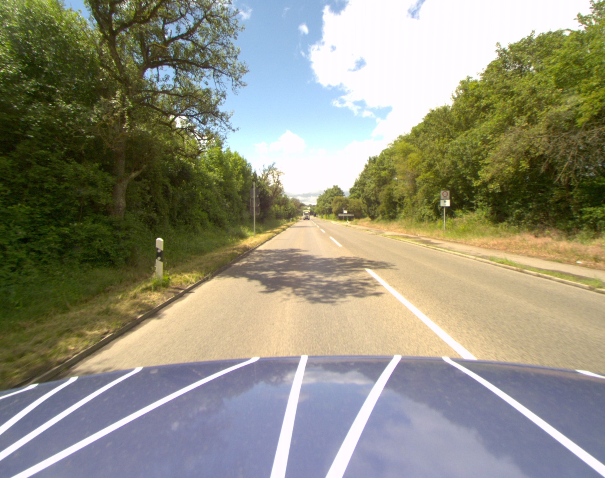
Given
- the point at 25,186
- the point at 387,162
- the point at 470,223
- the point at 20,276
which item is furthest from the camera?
the point at 387,162

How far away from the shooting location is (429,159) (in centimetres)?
1939

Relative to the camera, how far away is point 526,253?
34.8ft

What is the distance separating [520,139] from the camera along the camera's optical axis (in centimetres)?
1035

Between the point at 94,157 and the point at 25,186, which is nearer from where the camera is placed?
the point at 25,186

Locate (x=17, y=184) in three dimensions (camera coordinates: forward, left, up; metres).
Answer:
(6.44, 6.66, 1.27)

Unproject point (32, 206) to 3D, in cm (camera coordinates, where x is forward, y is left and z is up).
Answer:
(668, 651, 81)

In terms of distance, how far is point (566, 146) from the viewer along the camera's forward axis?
30.2 feet

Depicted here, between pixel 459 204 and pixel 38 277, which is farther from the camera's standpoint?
pixel 459 204

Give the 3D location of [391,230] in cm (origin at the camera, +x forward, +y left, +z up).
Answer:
(2752, -892, 91)

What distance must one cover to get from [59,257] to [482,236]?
55.4ft

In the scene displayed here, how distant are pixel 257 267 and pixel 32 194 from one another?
609cm

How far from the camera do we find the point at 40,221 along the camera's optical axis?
6853 millimetres

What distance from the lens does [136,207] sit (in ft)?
30.6

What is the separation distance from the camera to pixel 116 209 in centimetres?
830

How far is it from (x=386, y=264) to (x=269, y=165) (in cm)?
3304

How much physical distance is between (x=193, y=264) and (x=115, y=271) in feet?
8.03

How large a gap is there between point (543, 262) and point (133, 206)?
13.9m

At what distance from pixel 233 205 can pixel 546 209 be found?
22.0 meters

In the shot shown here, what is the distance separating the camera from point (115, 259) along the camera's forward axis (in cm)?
819

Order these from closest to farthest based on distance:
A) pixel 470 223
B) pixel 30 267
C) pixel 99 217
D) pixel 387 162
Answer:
pixel 30 267
pixel 99 217
pixel 470 223
pixel 387 162

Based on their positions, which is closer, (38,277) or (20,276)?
(20,276)

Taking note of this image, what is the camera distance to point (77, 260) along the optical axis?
722cm
